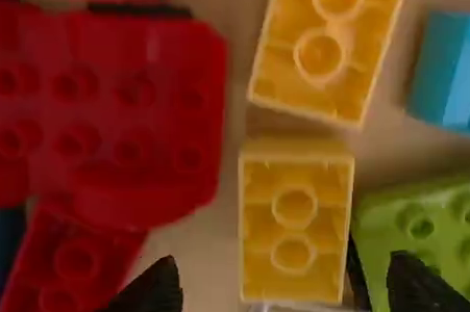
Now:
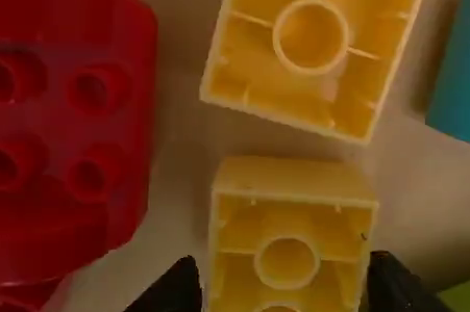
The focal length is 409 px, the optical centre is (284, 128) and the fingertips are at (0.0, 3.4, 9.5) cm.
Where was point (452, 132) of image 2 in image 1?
[422, 118]
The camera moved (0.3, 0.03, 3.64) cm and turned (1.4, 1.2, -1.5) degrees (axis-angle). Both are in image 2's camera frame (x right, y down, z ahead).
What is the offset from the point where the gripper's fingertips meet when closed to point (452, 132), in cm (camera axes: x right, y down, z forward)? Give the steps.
In image 1: (422, 118)
Lens distortion: small
Corrected for the turn = (422, 118) rotated by (-1.4, -1.2, 1.5) degrees = (413, 132)
Parallax in x = 413 - 452 = -39 px
Pixels from centre = 413 - 284 = 129 px
Depth = (focal length * move right - pixels from centre * move ahead) / parallax = (409 * 0.3 - 129 * 3.64) / (-39) = (122.7 - 469.56) / (-39) = -346.86 / (-39) = 8.9 cm
Right of the camera = (x - centre x) * depth / focal length = (452 - 284) * 8.9 / 409 = 3.7 cm
Down from the camera = (y - centre y) * depth / focal length = (132 - 128) * 8.9 / 409 = 0.1 cm
From the fingertips = (right, down, depth) - fingertips = (3.7, 0.1, 8.9) - (0.0, 3.4, 9.5) = (3.7, -3.3, -0.6) cm
Would closing now pinch that exact spot? no
